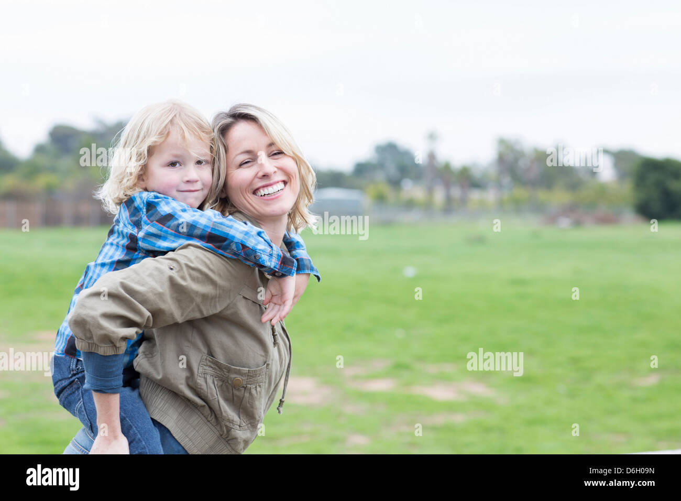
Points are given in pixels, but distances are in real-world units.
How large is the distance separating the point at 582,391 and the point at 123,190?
28.7ft

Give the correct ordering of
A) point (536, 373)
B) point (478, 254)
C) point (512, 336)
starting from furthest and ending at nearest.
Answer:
1. point (478, 254)
2. point (512, 336)
3. point (536, 373)

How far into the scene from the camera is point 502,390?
941 cm

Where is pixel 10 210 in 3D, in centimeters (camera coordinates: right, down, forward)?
(-1817, -218, 3512)

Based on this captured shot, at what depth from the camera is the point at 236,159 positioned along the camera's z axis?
6.05 ft

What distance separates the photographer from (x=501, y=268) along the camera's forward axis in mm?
21531

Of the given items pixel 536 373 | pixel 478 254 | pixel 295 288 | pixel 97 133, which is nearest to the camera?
pixel 295 288

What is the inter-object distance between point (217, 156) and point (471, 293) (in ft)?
50.6

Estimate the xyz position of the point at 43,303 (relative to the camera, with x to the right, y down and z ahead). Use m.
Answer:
(-6.64, 1.18, 14.26)

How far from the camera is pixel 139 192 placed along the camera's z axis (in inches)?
70.5

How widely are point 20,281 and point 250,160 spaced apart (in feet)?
54.2

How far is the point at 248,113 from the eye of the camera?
183 centimetres

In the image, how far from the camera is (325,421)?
7.62 m

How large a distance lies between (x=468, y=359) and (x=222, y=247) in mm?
9665

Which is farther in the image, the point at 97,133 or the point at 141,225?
the point at 97,133

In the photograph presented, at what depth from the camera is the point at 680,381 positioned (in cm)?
982

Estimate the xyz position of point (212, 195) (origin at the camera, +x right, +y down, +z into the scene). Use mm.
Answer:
(-377, -161, 1880)

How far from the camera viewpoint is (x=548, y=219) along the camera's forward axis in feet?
187

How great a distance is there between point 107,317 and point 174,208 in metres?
0.37

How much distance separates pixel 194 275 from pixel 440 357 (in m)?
9.82

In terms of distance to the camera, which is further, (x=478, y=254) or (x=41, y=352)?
(x=478, y=254)

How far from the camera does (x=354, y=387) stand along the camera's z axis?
30.2 feet

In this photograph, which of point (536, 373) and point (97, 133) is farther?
point (97, 133)
